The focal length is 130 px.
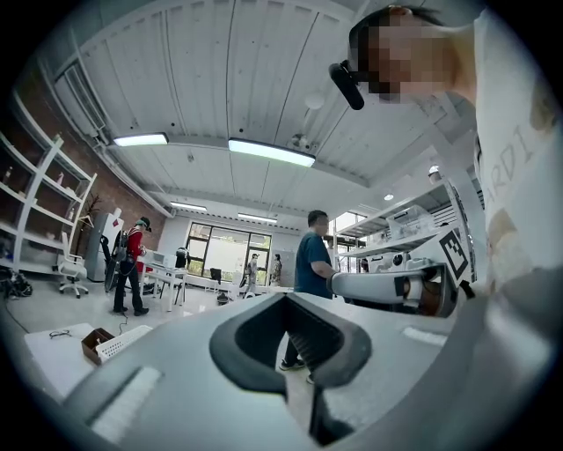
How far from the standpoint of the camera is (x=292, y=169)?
95.66 inches

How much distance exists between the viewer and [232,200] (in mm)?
3643

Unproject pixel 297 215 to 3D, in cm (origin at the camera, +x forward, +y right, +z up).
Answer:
(405.1, 46.5, 32.7)

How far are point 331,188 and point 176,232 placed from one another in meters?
5.72

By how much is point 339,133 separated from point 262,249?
4724 mm

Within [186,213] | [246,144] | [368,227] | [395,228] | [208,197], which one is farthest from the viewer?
[186,213]

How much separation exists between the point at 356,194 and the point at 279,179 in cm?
186.8

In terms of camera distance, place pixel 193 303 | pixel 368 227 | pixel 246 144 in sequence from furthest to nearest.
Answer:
pixel 193 303, pixel 368 227, pixel 246 144

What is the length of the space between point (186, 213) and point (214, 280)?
293.9 cm

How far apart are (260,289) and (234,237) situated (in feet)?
7.60

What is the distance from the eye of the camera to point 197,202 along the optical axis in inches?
159.01

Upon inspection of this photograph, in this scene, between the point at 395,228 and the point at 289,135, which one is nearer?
the point at 395,228

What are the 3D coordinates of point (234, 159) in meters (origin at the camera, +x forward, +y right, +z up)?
(2.279, -0.914, 1.254)

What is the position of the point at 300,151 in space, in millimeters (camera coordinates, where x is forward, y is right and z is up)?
(1644, 239, 1000)

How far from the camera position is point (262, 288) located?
4.77m

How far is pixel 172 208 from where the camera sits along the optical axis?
4.45 meters

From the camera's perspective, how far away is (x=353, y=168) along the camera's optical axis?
2.20 meters

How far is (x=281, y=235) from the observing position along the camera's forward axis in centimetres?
565.8

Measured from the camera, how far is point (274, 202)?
372.8 cm

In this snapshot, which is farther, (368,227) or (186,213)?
(186,213)

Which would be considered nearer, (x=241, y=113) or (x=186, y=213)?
(x=241, y=113)

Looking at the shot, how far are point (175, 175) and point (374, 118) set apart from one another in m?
4.21

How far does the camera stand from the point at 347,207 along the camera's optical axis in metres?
3.54
